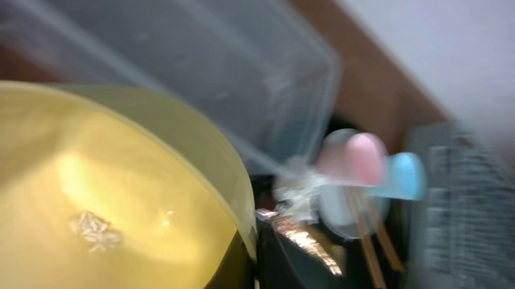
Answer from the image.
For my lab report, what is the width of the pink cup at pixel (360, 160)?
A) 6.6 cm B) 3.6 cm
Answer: A)
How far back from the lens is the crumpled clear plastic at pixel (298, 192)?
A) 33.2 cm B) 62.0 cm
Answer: A)
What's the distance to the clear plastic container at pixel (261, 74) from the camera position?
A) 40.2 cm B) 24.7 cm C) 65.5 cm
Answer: A)
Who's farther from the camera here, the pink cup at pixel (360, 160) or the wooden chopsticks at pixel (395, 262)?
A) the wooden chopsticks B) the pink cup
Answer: A)
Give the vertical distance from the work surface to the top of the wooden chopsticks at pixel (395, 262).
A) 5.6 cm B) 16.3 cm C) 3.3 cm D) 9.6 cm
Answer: C)
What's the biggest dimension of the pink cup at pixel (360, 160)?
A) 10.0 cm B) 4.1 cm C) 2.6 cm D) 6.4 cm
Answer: A)
